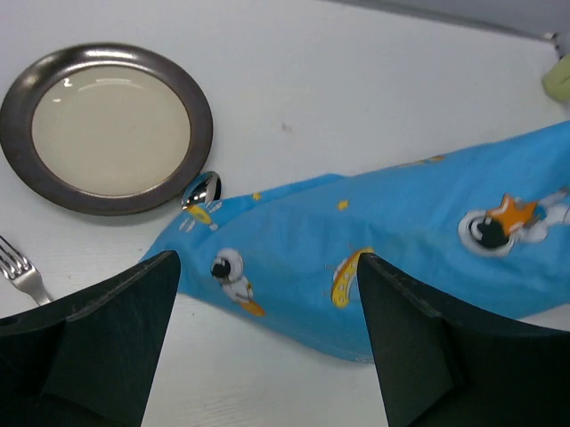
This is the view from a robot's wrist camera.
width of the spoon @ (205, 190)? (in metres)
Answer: Something like 0.04 metres.
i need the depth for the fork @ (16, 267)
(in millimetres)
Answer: I'd say 347 millimetres.
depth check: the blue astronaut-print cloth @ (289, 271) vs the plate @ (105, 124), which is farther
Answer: The plate is the more distant one.
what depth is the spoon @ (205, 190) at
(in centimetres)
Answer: Approximately 40 centimetres.
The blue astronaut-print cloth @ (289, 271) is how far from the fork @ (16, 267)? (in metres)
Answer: Somewhere around 0.28 metres.
